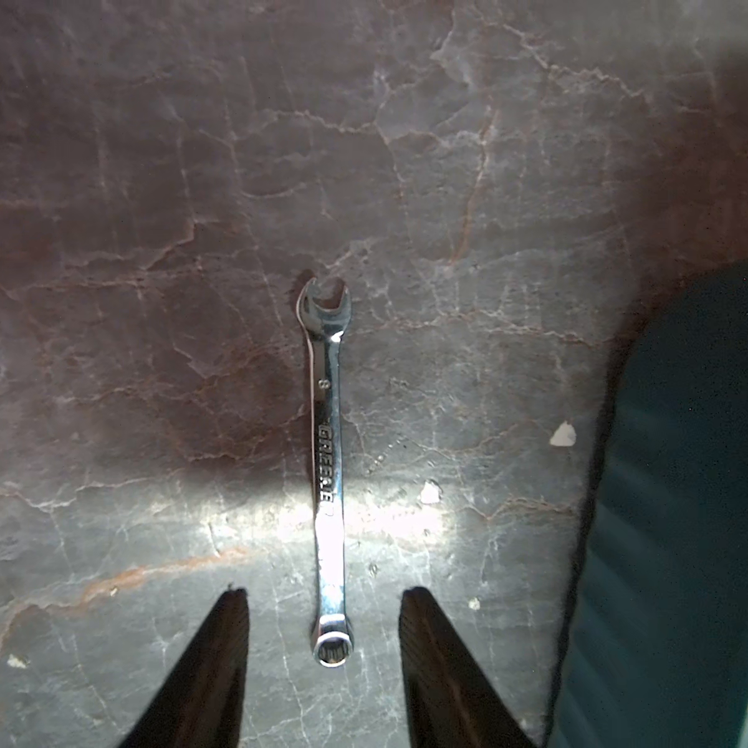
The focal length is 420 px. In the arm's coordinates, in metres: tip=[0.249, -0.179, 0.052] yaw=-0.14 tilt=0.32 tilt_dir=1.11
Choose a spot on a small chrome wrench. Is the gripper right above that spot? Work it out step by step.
Small chrome wrench: pixel (326, 323)
Where the gripper would land: (312, 516)
Gap right in the picture ≈ 0.005 m
Gap up in the picture ≈ 0.058 m
Picture right, in the arm's axes = (cos(yaw), sin(yaw)) = (cos(-0.14), sin(-0.14)) = (0.990, -0.140)
Picture up, in the arm's axes = (-sin(yaw), cos(yaw)) = (0.140, 0.990)
Move = gap right × picture right + gap up × picture up = 0.005 × (0.990, -0.140) + 0.058 × (0.140, 0.990) = (0.013, 0.057) m
Goal = tip + move = (0.249, -0.179) + (0.013, 0.057) = (0.262, -0.122) m
Distance to move = √(0.013² + 0.057²) = 0.058 m
Lined up (within 0.02 m)? 0.058 ≥ 0.02, so no
